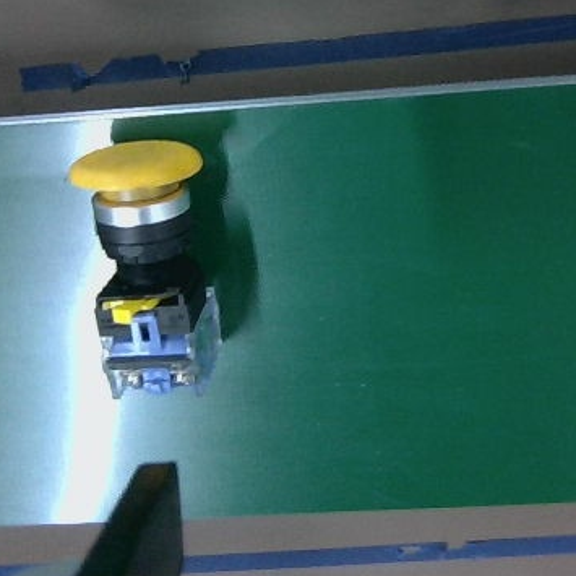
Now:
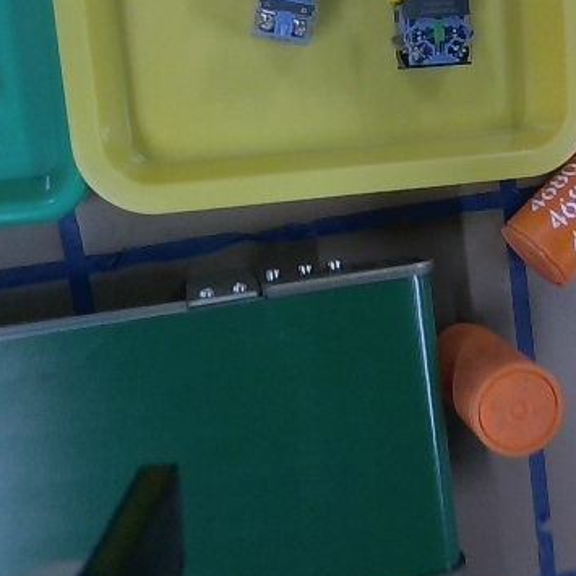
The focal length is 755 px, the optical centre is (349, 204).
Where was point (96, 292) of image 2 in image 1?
out of view
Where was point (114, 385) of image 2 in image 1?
out of view
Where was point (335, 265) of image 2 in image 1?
out of view
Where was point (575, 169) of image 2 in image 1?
out of view
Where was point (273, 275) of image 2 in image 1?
out of view
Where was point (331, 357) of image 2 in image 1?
out of view
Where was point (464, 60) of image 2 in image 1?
out of view
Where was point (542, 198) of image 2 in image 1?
out of view
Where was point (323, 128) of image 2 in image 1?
out of view
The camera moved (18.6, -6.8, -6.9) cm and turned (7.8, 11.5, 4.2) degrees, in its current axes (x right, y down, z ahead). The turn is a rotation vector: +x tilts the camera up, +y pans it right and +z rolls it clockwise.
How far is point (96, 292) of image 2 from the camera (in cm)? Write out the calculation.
Match in image 1: out of view, so can't triangulate
Estimated depth ≈ 39.3 cm
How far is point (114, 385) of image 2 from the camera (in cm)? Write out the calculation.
Match in image 1: out of view, so can't triangulate
Estimated depth ≈ 33.0 cm
